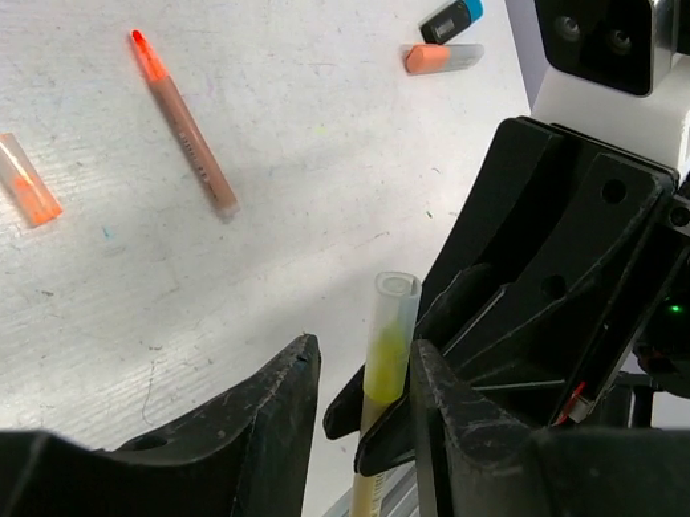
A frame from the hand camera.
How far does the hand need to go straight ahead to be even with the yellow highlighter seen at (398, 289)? 0.7 centimetres
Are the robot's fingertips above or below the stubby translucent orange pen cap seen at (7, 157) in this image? below
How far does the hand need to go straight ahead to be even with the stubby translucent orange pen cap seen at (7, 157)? 10.2 centimetres
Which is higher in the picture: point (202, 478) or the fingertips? the fingertips
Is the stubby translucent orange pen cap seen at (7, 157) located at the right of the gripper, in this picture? no
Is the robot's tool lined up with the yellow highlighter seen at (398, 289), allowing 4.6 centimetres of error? yes
